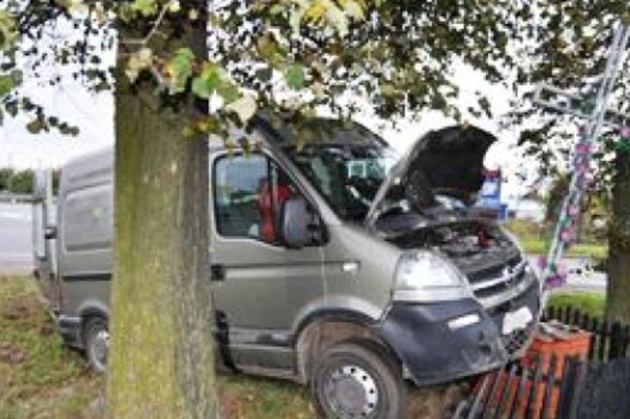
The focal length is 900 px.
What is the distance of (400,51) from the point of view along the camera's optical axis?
6.87m

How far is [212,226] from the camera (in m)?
7.16

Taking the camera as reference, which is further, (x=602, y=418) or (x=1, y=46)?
(x=602, y=418)

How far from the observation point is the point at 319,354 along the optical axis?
21.5 ft

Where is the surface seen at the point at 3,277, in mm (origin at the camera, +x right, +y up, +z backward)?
(-4280, -939, -12217)

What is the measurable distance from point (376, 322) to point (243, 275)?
130cm

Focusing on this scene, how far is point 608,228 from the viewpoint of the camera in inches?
389

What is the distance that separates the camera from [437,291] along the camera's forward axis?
6.10 m

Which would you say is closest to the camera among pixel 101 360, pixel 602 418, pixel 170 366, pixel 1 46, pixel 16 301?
pixel 1 46

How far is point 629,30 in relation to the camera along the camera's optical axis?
809 cm

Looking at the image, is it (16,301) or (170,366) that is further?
(16,301)

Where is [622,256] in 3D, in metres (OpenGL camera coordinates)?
(3.47, -0.53, -10.24)

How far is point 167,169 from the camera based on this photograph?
210 inches

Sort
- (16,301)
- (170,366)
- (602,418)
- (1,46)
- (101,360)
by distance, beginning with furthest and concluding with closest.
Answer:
1. (16,301)
2. (101,360)
3. (602,418)
4. (170,366)
5. (1,46)

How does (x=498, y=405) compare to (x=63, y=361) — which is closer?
(x=498, y=405)

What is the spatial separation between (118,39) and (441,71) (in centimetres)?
356

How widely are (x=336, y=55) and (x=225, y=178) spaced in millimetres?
2322

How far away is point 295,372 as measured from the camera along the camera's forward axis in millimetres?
6771

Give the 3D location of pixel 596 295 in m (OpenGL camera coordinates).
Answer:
(5.36, -1.65, -17.19)

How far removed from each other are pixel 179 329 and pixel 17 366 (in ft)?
10.1

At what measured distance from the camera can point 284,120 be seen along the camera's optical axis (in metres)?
5.90

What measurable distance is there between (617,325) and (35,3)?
19.8 ft

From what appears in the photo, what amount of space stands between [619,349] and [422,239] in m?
3.02
